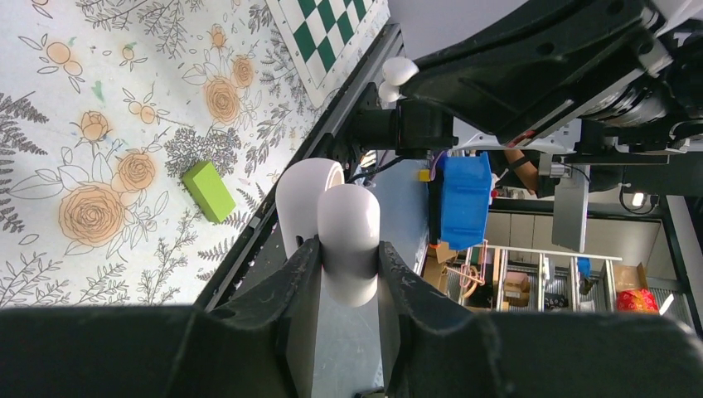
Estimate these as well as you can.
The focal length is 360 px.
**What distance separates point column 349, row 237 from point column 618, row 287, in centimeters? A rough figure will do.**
Approx. 466 centimeters.

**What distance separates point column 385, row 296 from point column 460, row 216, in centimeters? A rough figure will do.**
Approx. 91 centimeters.

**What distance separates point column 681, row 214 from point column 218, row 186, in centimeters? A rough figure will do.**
Approx. 553 centimeters.

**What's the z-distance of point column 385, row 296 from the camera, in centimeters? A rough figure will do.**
Approx. 10 centimeters.

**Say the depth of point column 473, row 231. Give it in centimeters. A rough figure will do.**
Approx. 96 centimeters.

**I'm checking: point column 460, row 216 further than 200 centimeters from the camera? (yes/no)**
No.

